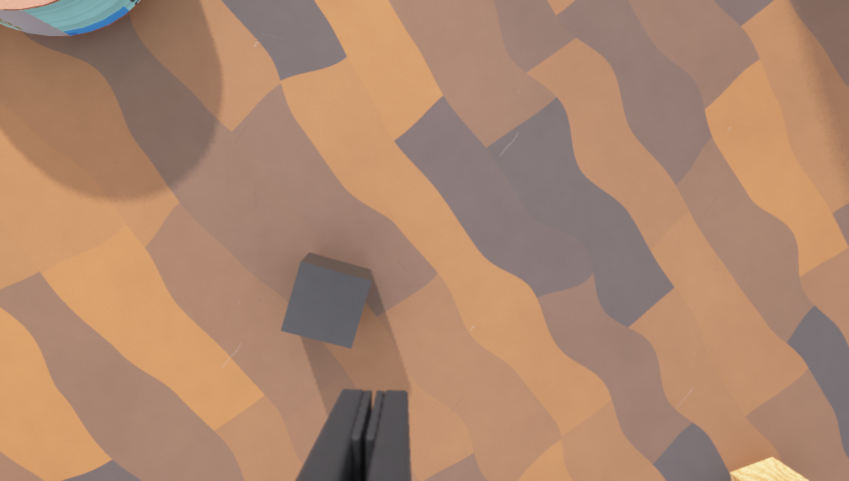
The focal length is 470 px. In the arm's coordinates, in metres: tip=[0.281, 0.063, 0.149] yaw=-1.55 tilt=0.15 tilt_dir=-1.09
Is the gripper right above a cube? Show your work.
Cube: at (327, 300)
Spot straight below the gripper: (370, 301)
Gap right in the image ≈ -0.016 m
Gap up in the image ≈ 0.007 m
Image right, in the arm's axes = (cos(yaw), sin(yaw)) = (cos(-1.55), sin(-1.55)) = (0.021, -1.000)
Image up, in the arm's axes = (-sin(yaw), cos(yaw)) = (1.000, 0.021)
Move = gap right × image right + gap up × image up = -0.016 × (0.021, -1.000) + 0.007 × (1.000, 0.021) = (0.007, 0.016) m
New position = tip + move = (0.281, 0.063) + (0.007, 0.016) = (0.288, 0.079) m
Length of the move = √(0.007² + 0.016²) = 0.017 m
Lined up (within 0.02 m)? 0.017 < 0.02, so yes
